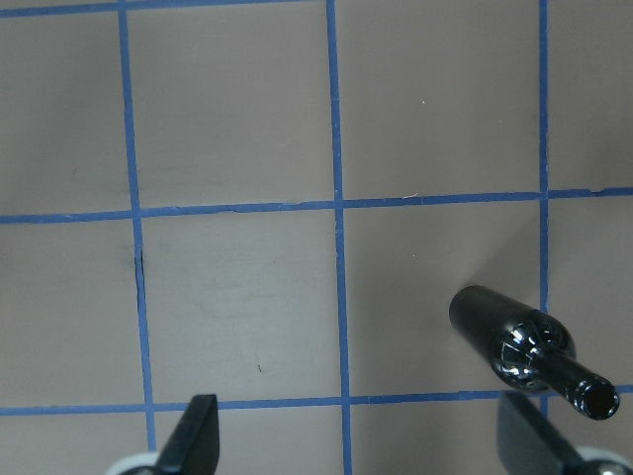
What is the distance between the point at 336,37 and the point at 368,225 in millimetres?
220

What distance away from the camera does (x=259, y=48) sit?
0.529 m

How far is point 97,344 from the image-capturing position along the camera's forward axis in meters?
0.556

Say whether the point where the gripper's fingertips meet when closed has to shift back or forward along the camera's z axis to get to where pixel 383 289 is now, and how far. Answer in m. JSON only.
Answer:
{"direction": "forward", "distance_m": 0.388}

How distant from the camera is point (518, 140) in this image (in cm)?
53.4

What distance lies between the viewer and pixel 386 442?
56.1 centimetres

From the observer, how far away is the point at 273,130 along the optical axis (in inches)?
21.11

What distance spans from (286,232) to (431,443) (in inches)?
12.39

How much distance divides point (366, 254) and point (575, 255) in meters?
0.248

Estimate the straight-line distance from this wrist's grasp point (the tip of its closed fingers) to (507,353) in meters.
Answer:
0.269

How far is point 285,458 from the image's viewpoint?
1.851 ft

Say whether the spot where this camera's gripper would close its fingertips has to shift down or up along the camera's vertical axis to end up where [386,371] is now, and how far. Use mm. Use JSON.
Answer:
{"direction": "down", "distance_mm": 105}

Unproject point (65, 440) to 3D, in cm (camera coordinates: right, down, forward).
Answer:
(-31.6, 25.3, 56.5)

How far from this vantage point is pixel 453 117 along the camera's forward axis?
0.533 metres

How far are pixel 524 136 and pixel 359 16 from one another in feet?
0.776

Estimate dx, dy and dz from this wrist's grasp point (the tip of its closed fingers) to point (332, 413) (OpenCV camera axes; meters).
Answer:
(0.003, 0.157, 0.399)

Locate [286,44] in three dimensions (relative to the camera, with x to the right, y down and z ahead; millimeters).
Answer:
(-40, -223, 529)

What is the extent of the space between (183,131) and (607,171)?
0.500 m

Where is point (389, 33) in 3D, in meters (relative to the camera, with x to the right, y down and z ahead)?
(0.079, -0.234, 0.526)

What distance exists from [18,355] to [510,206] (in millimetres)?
622

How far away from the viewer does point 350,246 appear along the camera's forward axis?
54.5cm

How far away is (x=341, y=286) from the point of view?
54.9 cm
